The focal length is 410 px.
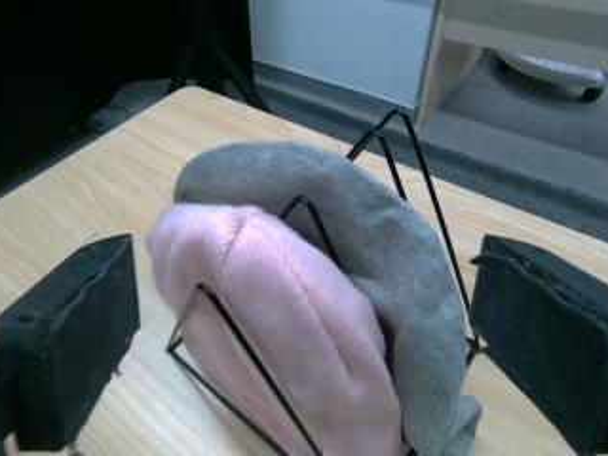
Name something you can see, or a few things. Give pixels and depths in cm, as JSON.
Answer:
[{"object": "pink knit hat", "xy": [285, 322], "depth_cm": 16.6}]

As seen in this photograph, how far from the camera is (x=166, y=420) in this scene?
11.58 inches

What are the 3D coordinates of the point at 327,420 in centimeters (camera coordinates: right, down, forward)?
(1.1, 9.1, 19.6)

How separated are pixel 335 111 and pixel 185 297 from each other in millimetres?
1502

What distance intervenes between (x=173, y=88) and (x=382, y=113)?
30.13 inches

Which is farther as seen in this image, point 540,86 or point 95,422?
point 540,86

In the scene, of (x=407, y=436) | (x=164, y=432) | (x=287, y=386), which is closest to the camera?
(x=287, y=386)

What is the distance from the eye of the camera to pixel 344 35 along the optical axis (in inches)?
57.13

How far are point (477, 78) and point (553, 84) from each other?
0.890 ft

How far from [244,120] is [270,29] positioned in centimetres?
124.2

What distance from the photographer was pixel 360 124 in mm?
1541

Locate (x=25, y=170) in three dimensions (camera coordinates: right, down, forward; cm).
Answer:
(-98.2, -20.5, 137.2)

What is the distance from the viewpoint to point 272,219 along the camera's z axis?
180 mm

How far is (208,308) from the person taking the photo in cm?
19.2

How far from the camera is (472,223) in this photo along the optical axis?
1.376ft

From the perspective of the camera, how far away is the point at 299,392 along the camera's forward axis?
18.6cm

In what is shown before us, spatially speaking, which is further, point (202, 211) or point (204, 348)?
point (204, 348)

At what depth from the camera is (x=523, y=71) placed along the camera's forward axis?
64.02 inches
